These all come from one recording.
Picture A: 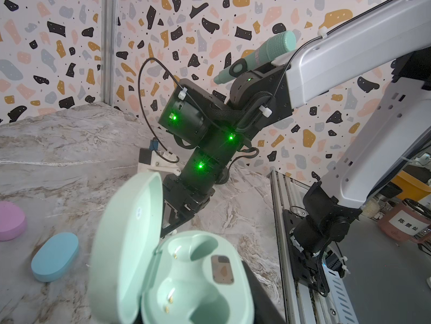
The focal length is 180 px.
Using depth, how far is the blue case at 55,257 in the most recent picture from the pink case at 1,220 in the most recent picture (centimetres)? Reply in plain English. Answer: A string stretched from the blue case at 55,257 in the most recent picture to the pink case at 1,220 in the most recent picture would measure 9.6 centimeters.
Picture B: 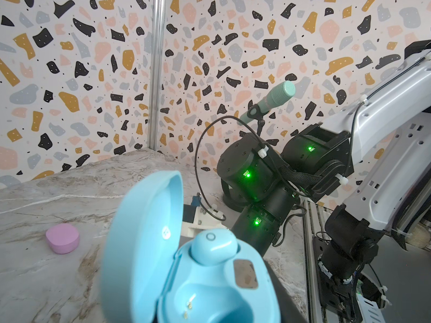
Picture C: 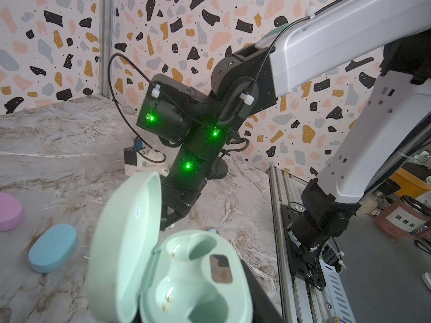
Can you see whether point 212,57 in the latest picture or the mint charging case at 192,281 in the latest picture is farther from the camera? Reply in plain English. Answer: Of the pair point 212,57 in the latest picture and the mint charging case at 192,281 in the latest picture, the one farther out is point 212,57 in the latest picture.
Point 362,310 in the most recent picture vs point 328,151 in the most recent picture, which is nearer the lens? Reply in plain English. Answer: Measured from the camera, the closer of point 362,310 in the most recent picture and point 328,151 in the most recent picture is point 362,310 in the most recent picture.
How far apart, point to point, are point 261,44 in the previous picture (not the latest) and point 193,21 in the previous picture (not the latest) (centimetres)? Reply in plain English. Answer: Between point 261,44 in the previous picture (not the latest) and point 193,21 in the previous picture (not the latest), the distance is 27.2 centimeters.
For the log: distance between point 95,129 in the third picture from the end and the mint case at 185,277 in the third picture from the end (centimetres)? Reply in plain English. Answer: The Euclidean distance from point 95,129 in the third picture from the end to the mint case at 185,277 in the third picture from the end measures 58.2 centimeters.
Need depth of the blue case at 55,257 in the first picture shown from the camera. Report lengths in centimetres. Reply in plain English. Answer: Seen from the camera, the blue case at 55,257 in the first picture shown lies at a depth of 21.2 centimeters.
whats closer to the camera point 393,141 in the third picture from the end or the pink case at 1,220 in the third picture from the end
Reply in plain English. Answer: Comparing point 393,141 in the third picture from the end with the pink case at 1,220 in the third picture from the end, the nearer to the camera is the pink case at 1,220 in the third picture from the end.
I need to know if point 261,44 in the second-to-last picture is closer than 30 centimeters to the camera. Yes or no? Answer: No.
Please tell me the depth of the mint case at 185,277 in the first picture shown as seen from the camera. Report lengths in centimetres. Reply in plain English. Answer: Relative to the camera, the mint case at 185,277 in the first picture shown sits at a depth of 6.4 centimeters.
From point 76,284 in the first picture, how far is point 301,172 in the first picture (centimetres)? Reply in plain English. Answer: Point 76,284 in the first picture and point 301,172 in the first picture sit about 73.3 centimeters from each other.
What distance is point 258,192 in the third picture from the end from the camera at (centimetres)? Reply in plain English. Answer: The camera's distance to point 258,192 in the third picture from the end comes out to 57.3 centimeters.
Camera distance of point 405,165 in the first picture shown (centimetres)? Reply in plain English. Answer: In camera coordinates, point 405,165 in the first picture shown has a depth of 32.9 centimeters.
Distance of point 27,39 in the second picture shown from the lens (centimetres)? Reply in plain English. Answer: The depth of point 27,39 in the second picture shown is 43.3 centimeters.
